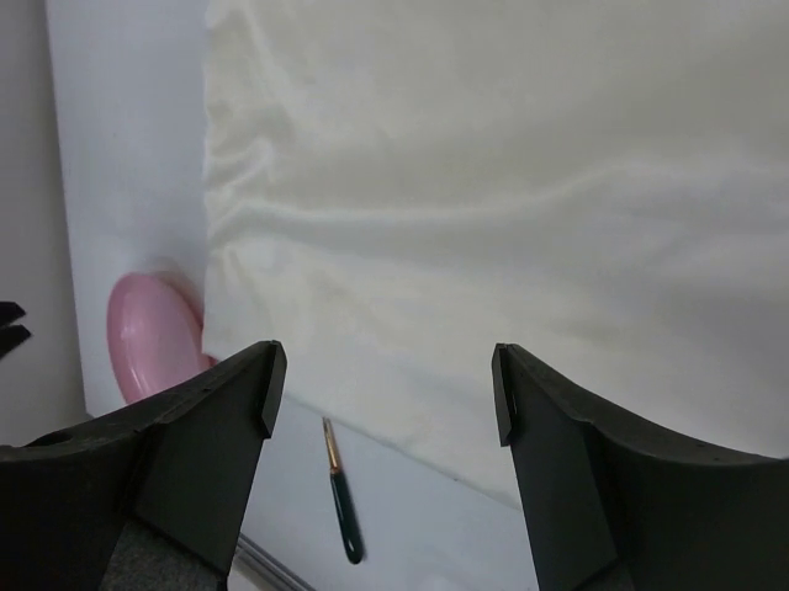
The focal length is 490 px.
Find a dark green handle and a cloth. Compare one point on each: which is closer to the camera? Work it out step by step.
Dark green handle: pixel (349, 528), depth ≈ 41.4 cm
Cloth: pixel (445, 179), depth ≈ 30.6 cm
Depths: 30.6 < 41.4
Answer: cloth
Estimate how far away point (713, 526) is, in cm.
5.1
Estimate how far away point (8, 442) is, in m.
0.69
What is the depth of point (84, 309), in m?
0.68
